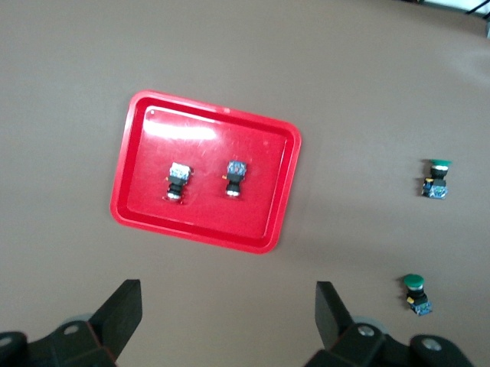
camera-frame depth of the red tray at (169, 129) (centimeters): 59
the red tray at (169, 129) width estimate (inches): 13
